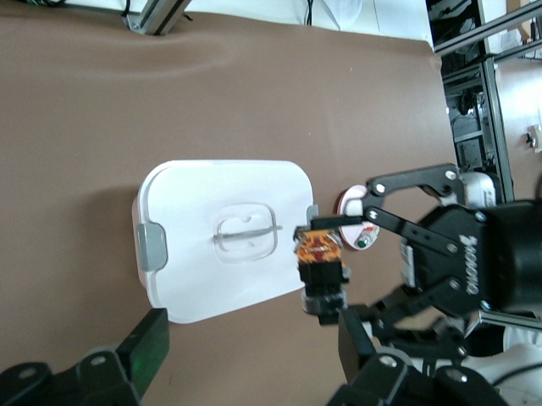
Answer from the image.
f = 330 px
Input: How far sideways must you move the gripper to be aligned with the switch seen at (x=319, y=255)? Roughly is fine.
Output: Approximately 4 cm to the right.
Input: Robot, how far forward along the tool axis is the switch seen at (x=319, y=255) from your fingertips? Roughly is fine.
Output: I'd say 7 cm.
